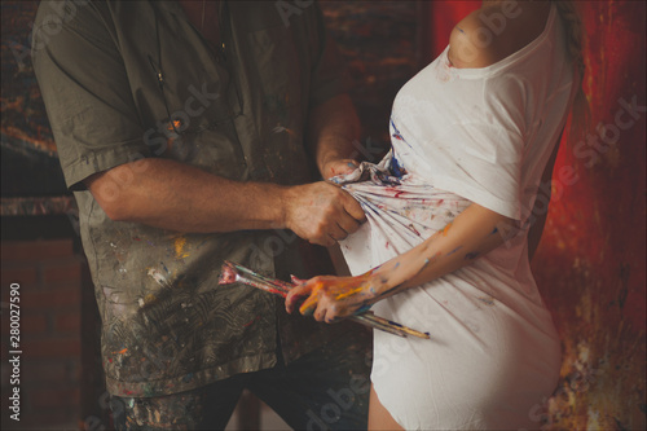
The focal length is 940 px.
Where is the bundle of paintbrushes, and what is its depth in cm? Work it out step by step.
Location: (284, 287)
Edge pixels: (221, 269), (428, 337)
Span in the image = √((428 - 221)² + (337 - 269)²) = 218 px
Physical span ≈ 27.0 cm
Distance = focal length · physical span / span in the image = 940 · 27.0 / 218 = 116.4 cm
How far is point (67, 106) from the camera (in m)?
1.22
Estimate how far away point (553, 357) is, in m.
1.08
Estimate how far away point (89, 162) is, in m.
1.21
